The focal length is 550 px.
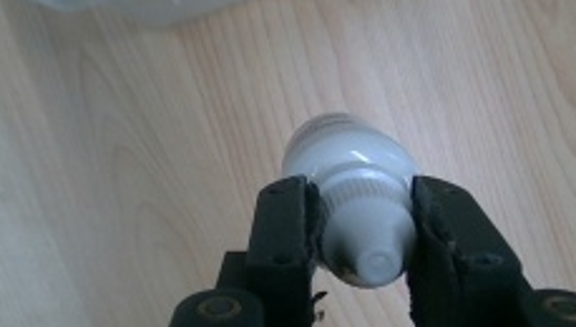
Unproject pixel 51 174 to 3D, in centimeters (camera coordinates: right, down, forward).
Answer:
(-11.2, 0.6, 26.7)

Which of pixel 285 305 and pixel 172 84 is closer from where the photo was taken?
pixel 285 305

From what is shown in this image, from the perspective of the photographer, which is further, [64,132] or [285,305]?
[64,132]

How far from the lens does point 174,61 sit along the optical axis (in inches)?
10.36

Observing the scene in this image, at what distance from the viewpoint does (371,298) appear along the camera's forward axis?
0.902 ft

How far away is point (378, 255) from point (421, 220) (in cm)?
1.2

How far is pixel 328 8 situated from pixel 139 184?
12.3cm

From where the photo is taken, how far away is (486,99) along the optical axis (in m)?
0.268

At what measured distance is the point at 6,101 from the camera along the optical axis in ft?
0.864

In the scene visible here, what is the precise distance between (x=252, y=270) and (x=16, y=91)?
22.8cm

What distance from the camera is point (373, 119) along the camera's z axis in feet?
0.878

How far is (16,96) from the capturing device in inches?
10.36

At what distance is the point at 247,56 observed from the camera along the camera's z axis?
0.864ft

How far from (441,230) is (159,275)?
0.209m

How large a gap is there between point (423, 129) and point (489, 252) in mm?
198

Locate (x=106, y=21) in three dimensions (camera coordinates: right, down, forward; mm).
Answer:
(-83, -65, 261)

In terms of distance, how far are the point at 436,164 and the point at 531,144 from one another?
0.050m

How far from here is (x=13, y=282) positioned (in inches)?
10.64

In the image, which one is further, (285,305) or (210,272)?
(210,272)

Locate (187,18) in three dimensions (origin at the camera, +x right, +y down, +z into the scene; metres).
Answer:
(-0.045, -0.066, 0.255)

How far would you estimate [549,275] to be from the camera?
0.908 ft
